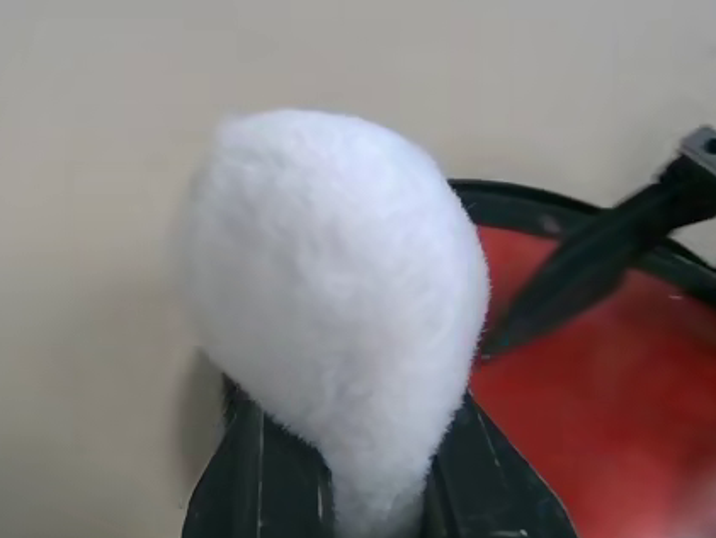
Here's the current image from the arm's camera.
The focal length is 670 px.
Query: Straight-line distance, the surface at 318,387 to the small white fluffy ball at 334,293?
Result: ~0.9 centimeters
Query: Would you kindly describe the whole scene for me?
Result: A soft, white, fuzzy object is in the foreground, with dark gripper parts around its lower end. Behind it on the right is a red area with a black rim, and a dark, elongated piece extends across it. The rest of the background is a plain, pale surface.
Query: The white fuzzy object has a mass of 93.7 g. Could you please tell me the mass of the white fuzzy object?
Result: The white fuzzy object has a mass of 93.7 g.
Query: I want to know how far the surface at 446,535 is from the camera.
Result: 6.0 centimeters or so.
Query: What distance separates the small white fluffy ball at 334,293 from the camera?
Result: I'd estimate 6.4 centimeters.
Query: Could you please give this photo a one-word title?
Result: Fluffy
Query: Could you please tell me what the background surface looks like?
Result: It is a plain, smooth-looking surface in a pale beige or grey tone.
